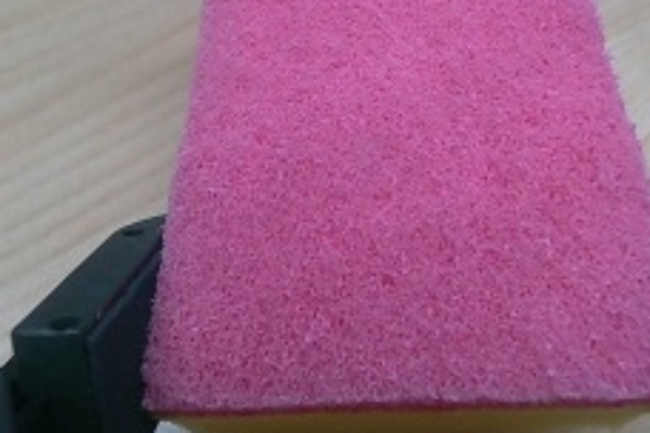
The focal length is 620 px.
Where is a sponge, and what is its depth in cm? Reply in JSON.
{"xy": [423, 283], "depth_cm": 7.1}
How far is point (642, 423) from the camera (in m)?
0.113
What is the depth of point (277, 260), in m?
0.073
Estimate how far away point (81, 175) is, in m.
0.146
